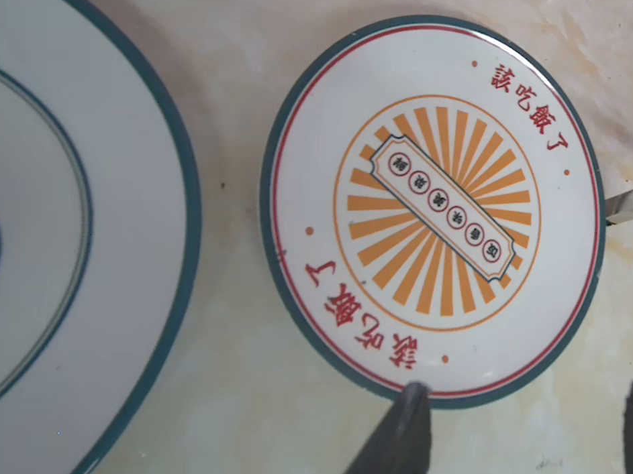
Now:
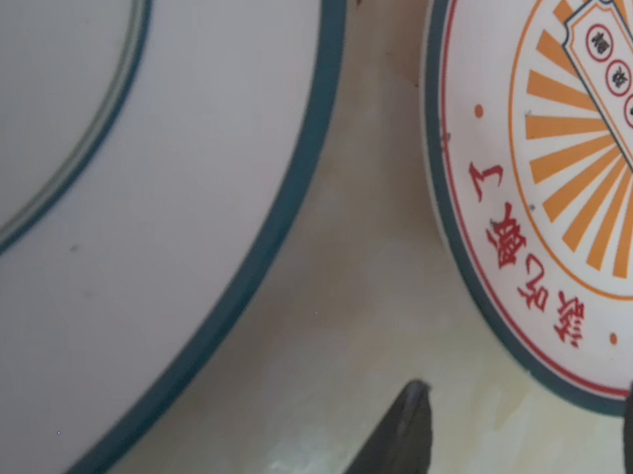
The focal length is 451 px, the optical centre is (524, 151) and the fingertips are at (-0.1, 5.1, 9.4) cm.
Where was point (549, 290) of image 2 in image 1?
[384, 335]
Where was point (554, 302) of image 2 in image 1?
[390, 342]
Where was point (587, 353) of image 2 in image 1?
[421, 372]
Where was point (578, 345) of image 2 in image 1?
[412, 367]
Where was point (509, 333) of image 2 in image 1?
[351, 369]
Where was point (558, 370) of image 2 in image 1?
[397, 387]
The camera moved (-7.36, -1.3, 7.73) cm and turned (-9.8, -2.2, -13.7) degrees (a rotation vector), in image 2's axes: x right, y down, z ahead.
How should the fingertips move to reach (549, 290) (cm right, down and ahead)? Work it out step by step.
In image 1: (384, 335)
Lens distortion: small
Corrected for the turn = (384, 335) rotated by (9.8, 2.2, 13.7) degrees = (380, 216)
Shift in x = 380 - 549 = -169 px
Pixels from centre = 380 - 524 = -144 px
Depth = (focal length * move right - pixels from centre * move ahead) / shift = (451 * (-7.36) - (-144) * 7.73) / (-169) = (-3319.36 - (-1113.12)) / (-169) = -2206.24 / (-169) = 13.1 cm
Right of the camera ≈ 0.7 cm
Down from the camera ≈ 3.8 cm
Offset = (right, down, depth) - fingertips = (0.7, 3.8, 13.1) - (-0.1, 5.1, 9.4) = (0.8, -1.3, 3.7) cm
Between the fingers? no
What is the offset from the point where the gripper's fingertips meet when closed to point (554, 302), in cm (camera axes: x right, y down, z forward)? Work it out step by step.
In image 1: (390, 342)
Lens distortion: small
Corrected for the turn = (390, 342) rotated by (9.8, 2.2, 13.7) degrees = (385, 223)
Shift in x = 385 - 554 = -169 px
Pixels from centre = 385 - 524 = -139 px
Depth = (focal length * move right - pixels from centre * move ahead) / shift = (451 * (-7.36) - (-139) * 7.73) / (-169) = (-3319.36 - (-1074.47)) / (-169) = -2244.89 / (-169) = 13.3 cm
Right of the camera ≈ 0.9 cm
Down from the camera ≈ 4.2 cm
Offset = (right, down, depth) - fingertips = (0.9, 4.2, 13.3) - (-0.1, 5.1, 9.4) = (1.0, -0.9, 3.9) cm
Between the fingers? no
